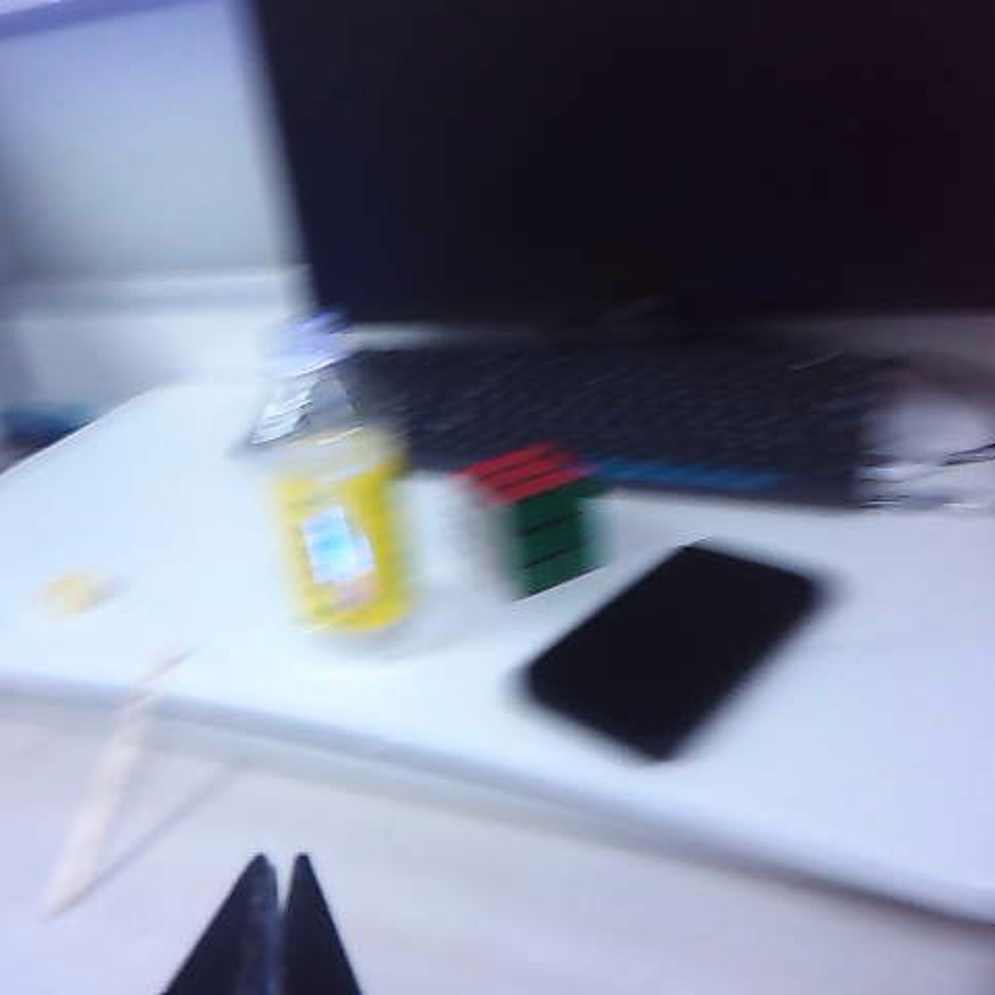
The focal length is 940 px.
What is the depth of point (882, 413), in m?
0.56
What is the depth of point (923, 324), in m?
0.66
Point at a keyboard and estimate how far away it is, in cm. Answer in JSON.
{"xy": [705, 419], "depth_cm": 60.2}
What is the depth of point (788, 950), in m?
0.36
